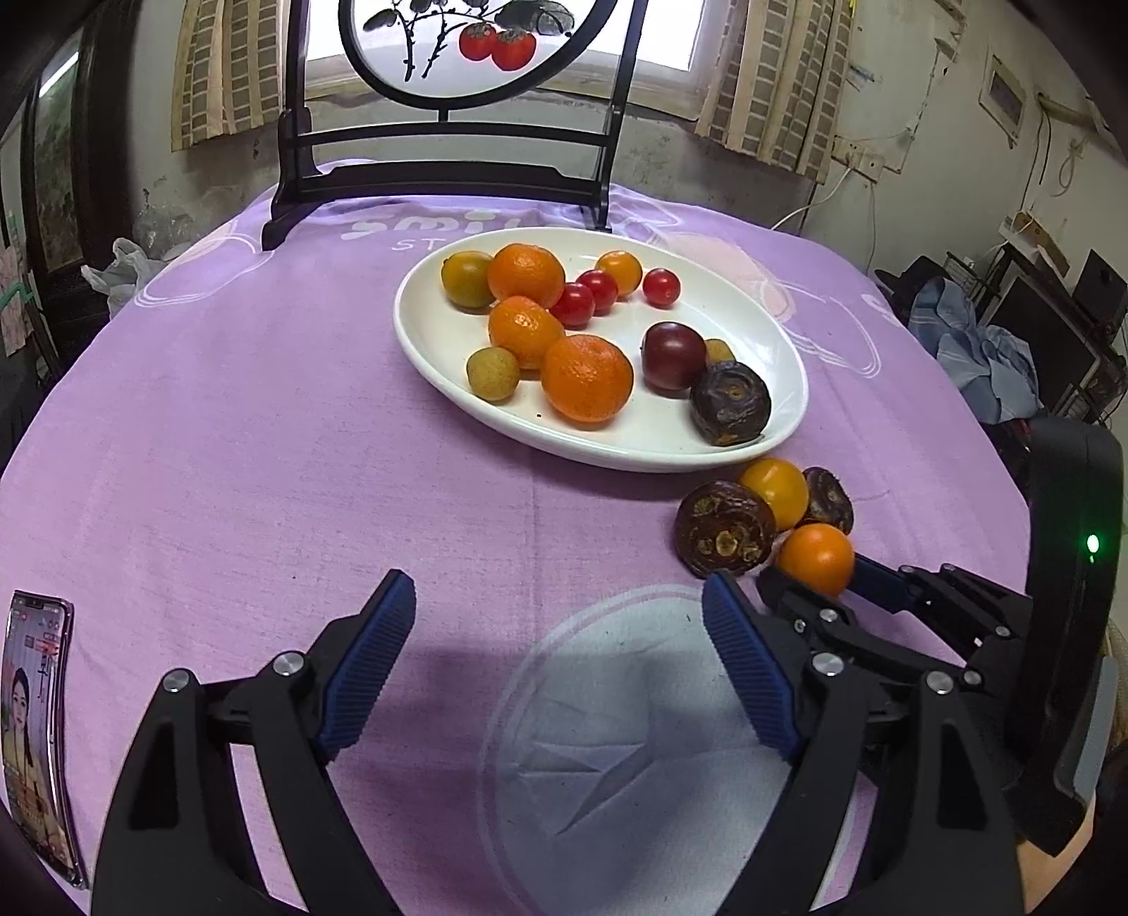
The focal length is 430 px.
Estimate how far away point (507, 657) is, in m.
0.145
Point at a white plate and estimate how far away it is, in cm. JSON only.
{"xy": [652, 434], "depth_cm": 21.7}
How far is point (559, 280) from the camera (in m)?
0.236
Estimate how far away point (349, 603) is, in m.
0.146
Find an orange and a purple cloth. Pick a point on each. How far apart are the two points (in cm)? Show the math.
Orange: at (585, 373), depth ≈ 19.1 cm
Purple cloth: at (244, 449), depth ≈ 17.9 cm
Gap in the image plane ≈ 17.4 cm
Depth gap = 19.1 - 17.9 = 1.2 cm
Distance = √(gap in the image plane² + depth gap²) = √(17.4² + 1.2²) = 17.4 cm
